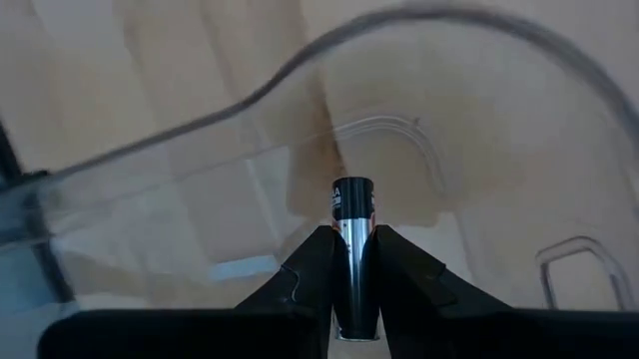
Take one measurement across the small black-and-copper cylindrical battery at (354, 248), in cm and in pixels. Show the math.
True span ~ 4.3 cm
Edges: (353, 177), (357, 340)
Span in pixels = sqrt((357 - 353)**2 + (340 - 177)**2) = 163 px
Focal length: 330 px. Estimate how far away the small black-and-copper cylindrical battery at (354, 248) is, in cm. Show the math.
Depth = focal length * true span / span in pixels = 330 * 4.3 / 163 = 8.7 cm
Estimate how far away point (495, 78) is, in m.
0.132
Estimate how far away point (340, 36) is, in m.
0.142
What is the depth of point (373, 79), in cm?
14.3
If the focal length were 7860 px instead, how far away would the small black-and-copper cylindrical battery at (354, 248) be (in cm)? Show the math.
Depth = focal length * true span / span in pixels = 7860 * 4.3 / 163 = 207.3 cm
